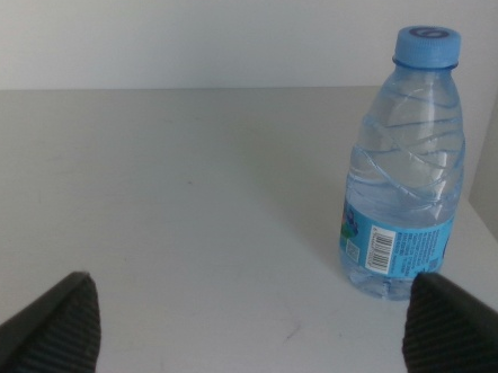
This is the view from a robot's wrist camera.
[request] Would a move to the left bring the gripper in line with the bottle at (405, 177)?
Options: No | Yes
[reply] No
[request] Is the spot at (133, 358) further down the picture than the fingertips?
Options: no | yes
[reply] yes
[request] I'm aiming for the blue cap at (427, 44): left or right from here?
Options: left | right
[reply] right
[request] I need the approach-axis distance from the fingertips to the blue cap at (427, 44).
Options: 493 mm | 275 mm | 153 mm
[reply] 153 mm
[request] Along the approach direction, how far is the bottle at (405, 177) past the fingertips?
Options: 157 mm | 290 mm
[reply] 157 mm
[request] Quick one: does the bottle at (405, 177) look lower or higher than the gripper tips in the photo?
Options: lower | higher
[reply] higher
